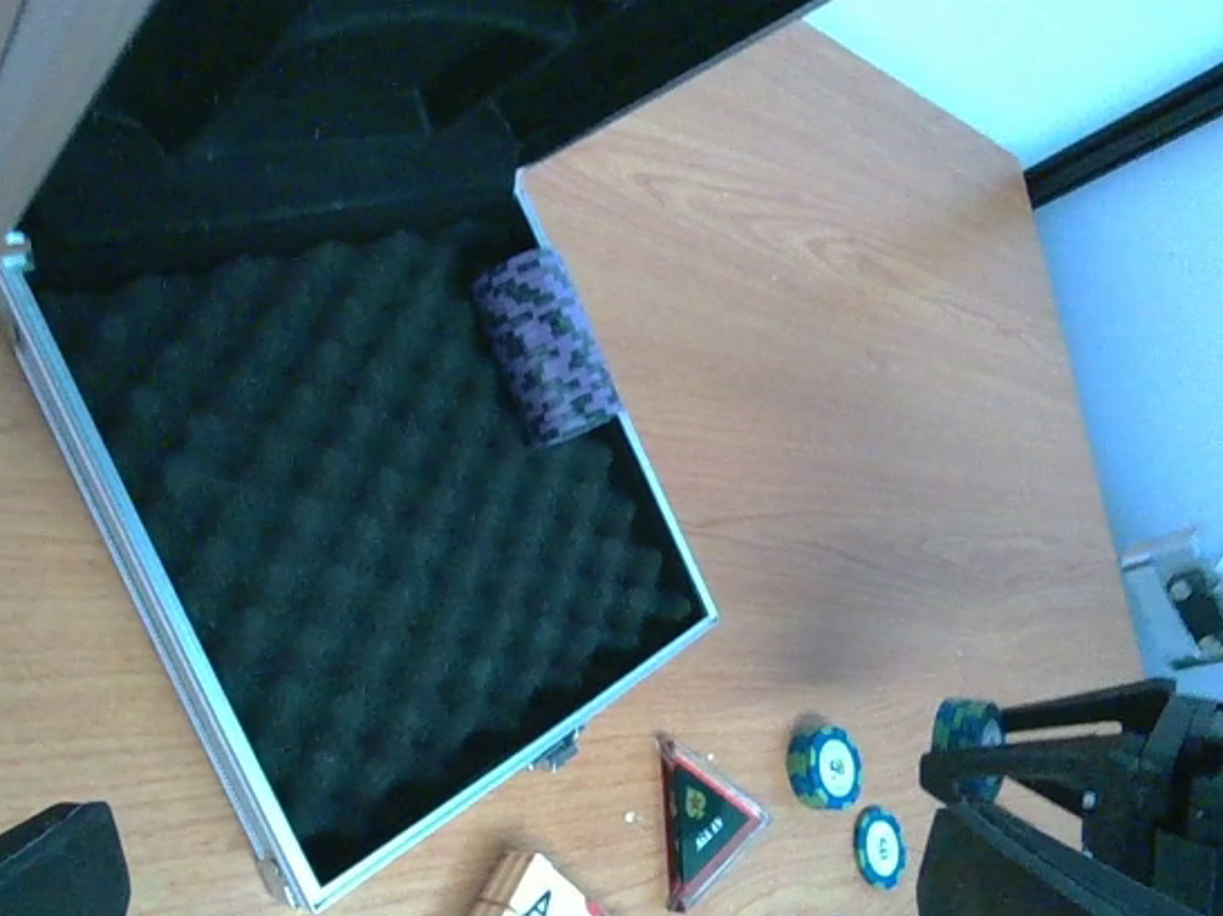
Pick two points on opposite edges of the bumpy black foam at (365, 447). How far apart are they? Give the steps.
Physical size ≈ 19.2 cm
Edges: (273, 257), (513, 751)
Apparent size = √((513 - 273)² + (751 - 257)²) = 549 px
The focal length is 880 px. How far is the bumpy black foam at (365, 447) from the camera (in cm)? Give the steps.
Depth = focal length × physical size / apparent size = 880 × 19.2 / 549 = 30.8 cm
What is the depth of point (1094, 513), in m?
0.701
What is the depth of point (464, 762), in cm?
30.0
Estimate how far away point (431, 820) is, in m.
0.275
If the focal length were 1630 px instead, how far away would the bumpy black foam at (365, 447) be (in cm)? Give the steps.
Depth = focal length × physical size / apparent size = 1630 × 19.2 / 549 = 57.0 cm
